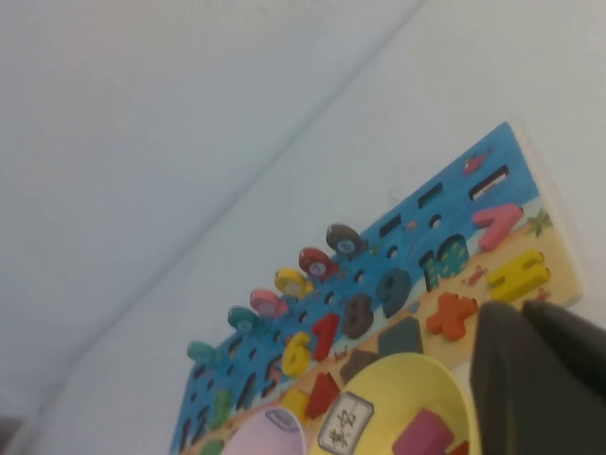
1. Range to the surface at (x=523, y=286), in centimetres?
33.1 centimetres
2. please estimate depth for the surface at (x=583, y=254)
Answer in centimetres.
32.1 centimetres
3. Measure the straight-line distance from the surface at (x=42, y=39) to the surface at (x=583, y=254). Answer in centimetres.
67.9 centimetres
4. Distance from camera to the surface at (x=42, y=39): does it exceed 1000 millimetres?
No
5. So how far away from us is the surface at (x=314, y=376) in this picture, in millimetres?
464 millimetres
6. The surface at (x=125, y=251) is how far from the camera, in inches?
37.9 inches
